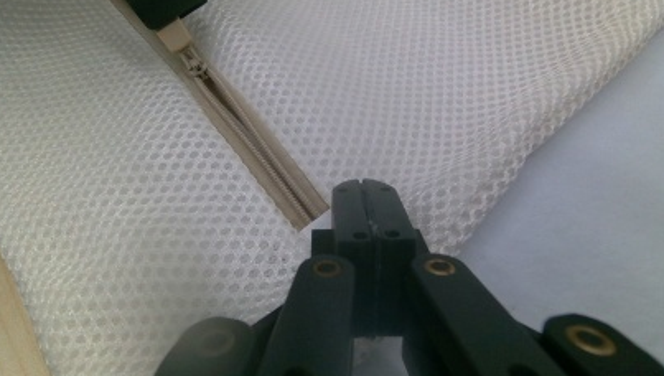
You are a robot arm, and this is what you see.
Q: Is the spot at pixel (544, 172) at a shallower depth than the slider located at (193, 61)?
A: yes
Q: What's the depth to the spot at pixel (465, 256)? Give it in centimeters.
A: about 9.9 cm
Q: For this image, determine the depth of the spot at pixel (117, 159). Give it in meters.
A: about 0.106 m
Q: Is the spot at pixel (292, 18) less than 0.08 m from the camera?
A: no
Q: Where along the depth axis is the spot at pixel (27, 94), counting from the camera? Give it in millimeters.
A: about 129 mm
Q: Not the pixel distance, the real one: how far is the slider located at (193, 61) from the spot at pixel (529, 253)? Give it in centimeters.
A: about 13.9 cm
